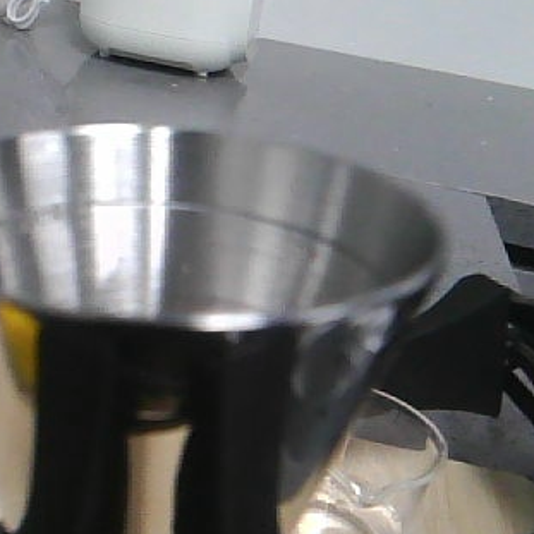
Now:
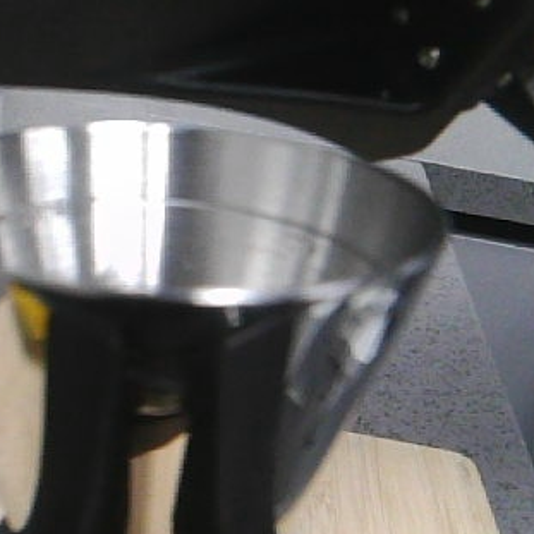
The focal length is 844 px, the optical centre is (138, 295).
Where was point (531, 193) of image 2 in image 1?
out of view
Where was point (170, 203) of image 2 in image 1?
moved
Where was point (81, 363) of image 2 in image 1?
on the gripper
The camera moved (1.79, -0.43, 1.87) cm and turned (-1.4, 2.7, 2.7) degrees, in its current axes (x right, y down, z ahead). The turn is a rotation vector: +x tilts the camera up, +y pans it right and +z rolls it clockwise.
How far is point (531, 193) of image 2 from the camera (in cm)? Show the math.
Match in image 1: out of view, so can't triangulate
Estimated depth ≈ 74.0 cm
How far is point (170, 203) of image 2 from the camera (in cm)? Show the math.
Match in image 1: it moved, so can't triangulate
Estimated depth ≈ 11.7 cm
